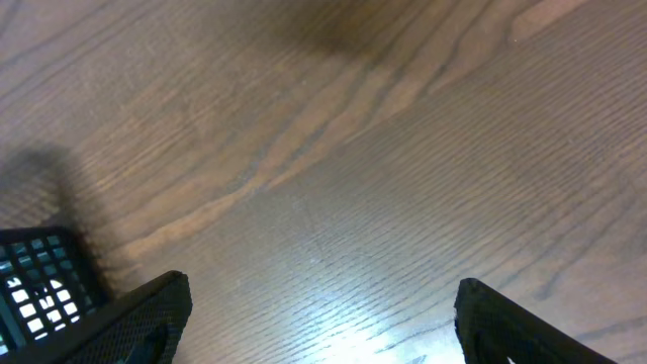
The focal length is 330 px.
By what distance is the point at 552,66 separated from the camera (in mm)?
240

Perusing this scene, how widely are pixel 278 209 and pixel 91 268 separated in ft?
0.625

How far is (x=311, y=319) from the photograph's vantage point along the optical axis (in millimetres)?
278

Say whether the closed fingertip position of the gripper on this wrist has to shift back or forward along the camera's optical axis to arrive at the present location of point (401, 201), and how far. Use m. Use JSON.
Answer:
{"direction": "forward", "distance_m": 0.167}

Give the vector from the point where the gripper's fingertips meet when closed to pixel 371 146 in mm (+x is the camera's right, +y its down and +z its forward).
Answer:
(41, -62, 168)

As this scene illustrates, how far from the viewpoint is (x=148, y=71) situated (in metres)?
0.291

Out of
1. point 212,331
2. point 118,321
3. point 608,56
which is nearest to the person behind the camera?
point 118,321

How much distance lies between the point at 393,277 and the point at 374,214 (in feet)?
0.174

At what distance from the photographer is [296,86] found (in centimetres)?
27.1

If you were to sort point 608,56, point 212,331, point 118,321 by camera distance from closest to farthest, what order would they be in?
point 118,321
point 608,56
point 212,331

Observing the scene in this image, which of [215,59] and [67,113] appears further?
[67,113]

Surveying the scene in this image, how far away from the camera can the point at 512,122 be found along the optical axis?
24.6 cm

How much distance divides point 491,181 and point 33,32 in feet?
1.408

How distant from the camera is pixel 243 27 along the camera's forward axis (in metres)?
0.275

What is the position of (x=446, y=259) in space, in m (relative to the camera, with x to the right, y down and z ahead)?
(0.099, 0.062, 0.258)

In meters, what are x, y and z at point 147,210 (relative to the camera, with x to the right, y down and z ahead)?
(-0.158, 0.028, 0.297)

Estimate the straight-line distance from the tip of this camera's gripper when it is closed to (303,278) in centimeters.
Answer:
18.9

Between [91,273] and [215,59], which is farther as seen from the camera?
[91,273]

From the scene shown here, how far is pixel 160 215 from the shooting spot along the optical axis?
296 millimetres

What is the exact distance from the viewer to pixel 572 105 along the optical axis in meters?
0.239

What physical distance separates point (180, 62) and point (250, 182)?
0.123 metres

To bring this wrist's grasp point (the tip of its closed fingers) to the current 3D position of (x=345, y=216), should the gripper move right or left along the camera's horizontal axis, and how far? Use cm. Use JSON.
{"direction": "right", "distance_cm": 2.0}

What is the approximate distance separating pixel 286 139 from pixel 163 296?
0.201 metres

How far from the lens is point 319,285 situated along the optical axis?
0.903 feet

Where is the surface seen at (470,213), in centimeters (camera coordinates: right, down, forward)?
(11.6, 2.6, 25.3)

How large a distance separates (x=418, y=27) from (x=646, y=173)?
0.641ft
